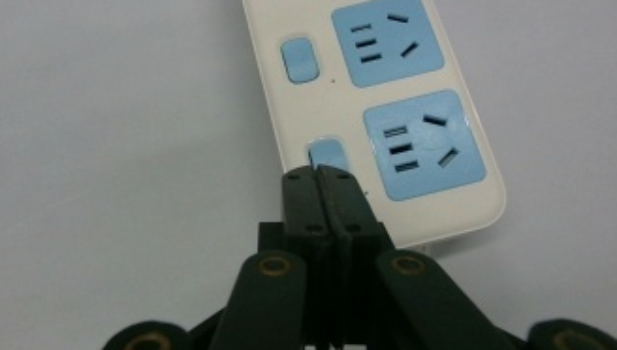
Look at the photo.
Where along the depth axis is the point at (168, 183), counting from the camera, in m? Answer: 0.170 metres
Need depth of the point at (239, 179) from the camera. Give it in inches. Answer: 6.7 inches
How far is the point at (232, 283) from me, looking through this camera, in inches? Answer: 6.3 inches
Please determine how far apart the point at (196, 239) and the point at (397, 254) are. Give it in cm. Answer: 10.8 centimetres
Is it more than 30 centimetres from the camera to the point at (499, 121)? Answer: No
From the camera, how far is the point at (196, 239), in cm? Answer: 16.4 centimetres
